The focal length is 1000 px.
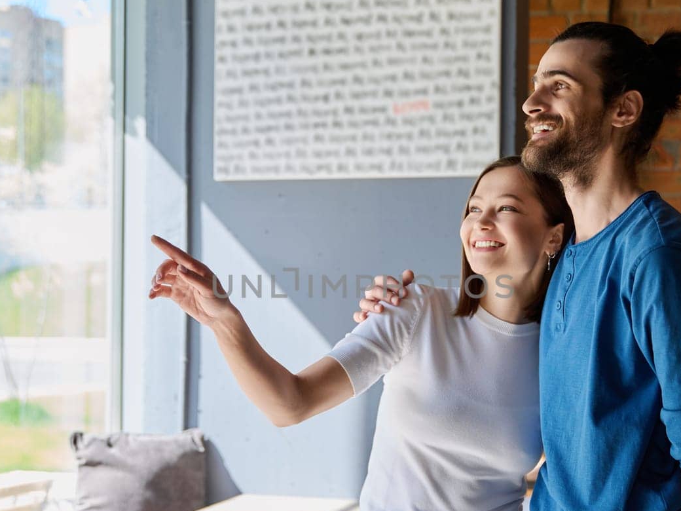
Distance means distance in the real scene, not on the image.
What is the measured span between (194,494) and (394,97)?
1.46 meters

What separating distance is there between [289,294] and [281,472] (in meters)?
0.59

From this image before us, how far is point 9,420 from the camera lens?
3418mm

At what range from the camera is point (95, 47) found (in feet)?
12.4

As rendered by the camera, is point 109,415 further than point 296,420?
Yes

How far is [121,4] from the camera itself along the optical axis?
3833 mm

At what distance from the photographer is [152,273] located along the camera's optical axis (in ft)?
11.8

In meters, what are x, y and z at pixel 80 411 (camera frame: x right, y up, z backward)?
(-0.97, -0.58, -3.72)

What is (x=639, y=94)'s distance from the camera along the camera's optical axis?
5.25 ft

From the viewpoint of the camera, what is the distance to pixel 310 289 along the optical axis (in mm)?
3268

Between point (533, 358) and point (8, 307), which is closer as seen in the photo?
point (533, 358)

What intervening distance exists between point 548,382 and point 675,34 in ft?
2.03

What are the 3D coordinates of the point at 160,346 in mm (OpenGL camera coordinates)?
(-622, -313, -3442)

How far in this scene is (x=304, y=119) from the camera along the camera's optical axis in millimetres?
3257

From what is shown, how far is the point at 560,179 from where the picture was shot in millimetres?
1624

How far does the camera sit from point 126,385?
370 cm

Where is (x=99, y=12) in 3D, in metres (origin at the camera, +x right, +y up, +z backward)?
(-0.91, 0.91, -3.80)

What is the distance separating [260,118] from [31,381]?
4.09 feet

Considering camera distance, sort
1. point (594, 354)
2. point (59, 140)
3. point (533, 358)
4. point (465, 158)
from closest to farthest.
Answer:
point (594, 354)
point (533, 358)
point (465, 158)
point (59, 140)

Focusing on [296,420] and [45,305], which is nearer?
[296,420]

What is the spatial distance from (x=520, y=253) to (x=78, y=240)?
2.38 m

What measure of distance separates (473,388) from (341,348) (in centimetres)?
23

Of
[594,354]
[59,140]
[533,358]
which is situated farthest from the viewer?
[59,140]
